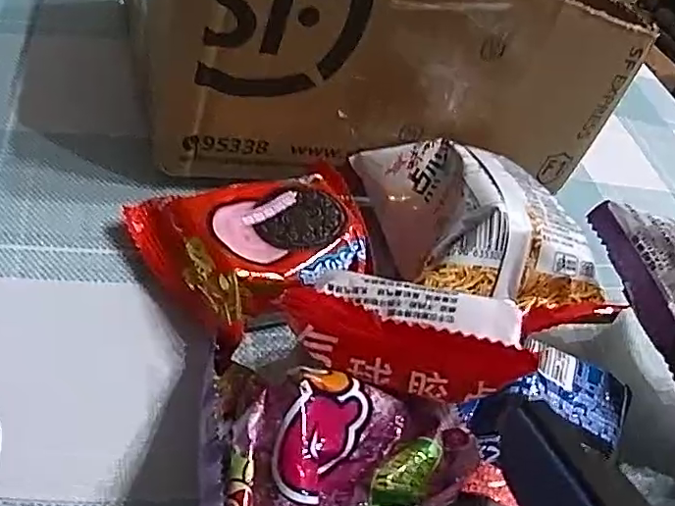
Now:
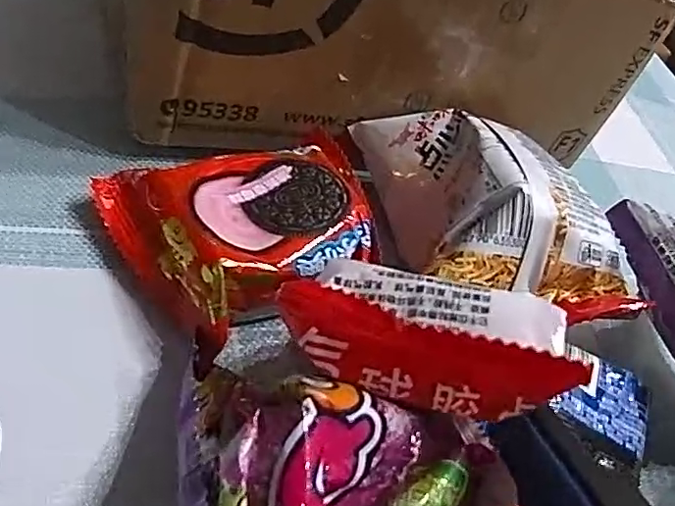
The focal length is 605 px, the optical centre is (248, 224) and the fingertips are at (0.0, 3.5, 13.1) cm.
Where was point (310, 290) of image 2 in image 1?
[307, 295]
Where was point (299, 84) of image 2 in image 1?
[303, 121]
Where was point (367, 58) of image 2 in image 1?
[362, 96]
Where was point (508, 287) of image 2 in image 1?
[487, 294]
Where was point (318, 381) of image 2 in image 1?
[315, 369]
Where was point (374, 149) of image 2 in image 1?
[372, 177]
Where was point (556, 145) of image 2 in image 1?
[544, 168]
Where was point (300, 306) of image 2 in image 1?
[299, 308]
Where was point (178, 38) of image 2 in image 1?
[197, 83]
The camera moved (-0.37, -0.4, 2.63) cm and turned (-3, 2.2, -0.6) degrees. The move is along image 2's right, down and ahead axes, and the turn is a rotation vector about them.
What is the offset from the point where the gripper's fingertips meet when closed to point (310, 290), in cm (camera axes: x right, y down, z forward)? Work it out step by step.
In image 1: (307, 295)
Lens distortion: small
Without the rotation = (307, 295) rotated by (3, -2.2, 0.6) degrees = (283, 263)
Shift in x = 283 - 310 = -27 px
Pixels from centre = 283 - 248 = 35 px
Depth = (focal length * move right - pixels from centre * move ahead) / shift = (605 * (-0.37) - 35 * 2.63) / (-27) = (-223.85 - 92.05) / (-27) = -315.9 / (-27) = 11.7 cm
Right of the camera = (x - centre x) * depth / focal length = (310 - 248) * 11.7 / 605 = 1.2 cm
Down from the camera = (y - centre y) * depth / focal length = (290 - 224) * 11.7 / 605 = 1.3 cm
From the fingertips = (right, down, depth) - fingertips = (1.2, 1.3, 11.7) - (0.0, 3.5, 13.1) = (1.2, -2.2, -1.4) cm
If I closed now, would that point be between the fingertips? no
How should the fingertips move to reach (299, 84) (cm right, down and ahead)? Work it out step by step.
In image 1: (303, 121)
Lens distortion: small
Without the rotation = (303, 121) rotated by (3, -2.2, 0.6) degrees = (281, 89)
Shift in x = 281 - 299 = -18 px
Pixels from centre = 281 - 248 = 33 px
Depth = (focal length * move right - pixels from centre * move ahead) / shift = (605 * (-0.37) - 33 * 2.63) / (-18) = (-223.85 - 86.79) / (-18) = -310.64 / (-18) = 17.3 cm
Right of the camera = (x - centre x) * depth / focal length = (299 - 248) * 17.3 / 605 = 1.5 cm
Down from the camera = (y - centre y) * depth / focal length = (84 - 224) * 17.3 / 605 = -4.0 cm
From the fingertips = (right, down, depth) - fingertips = (1.5, -4.0, 17.3) - (0.0, 3.5, 13.1) = (1.5, -7.5, 4.2) cm
If I closed now, would that point be between the fingertips? no
